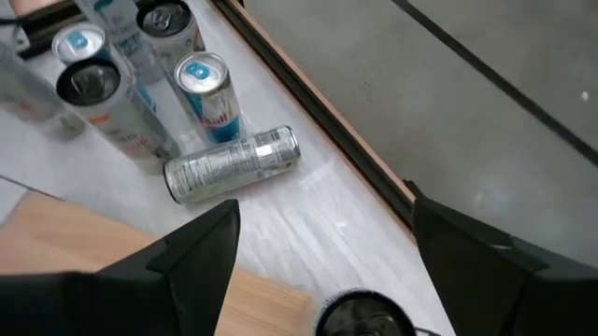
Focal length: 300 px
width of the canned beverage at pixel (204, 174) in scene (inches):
2.0
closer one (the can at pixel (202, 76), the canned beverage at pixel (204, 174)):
can
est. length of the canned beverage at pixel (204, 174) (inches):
6.1
